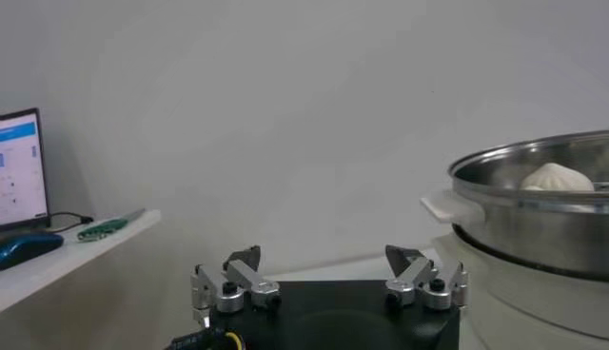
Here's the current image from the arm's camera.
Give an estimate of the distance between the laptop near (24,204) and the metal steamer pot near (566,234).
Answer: 901 mm.
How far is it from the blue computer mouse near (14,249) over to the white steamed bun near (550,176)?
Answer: 705 mm.
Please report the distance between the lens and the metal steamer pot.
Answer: 248 mm.
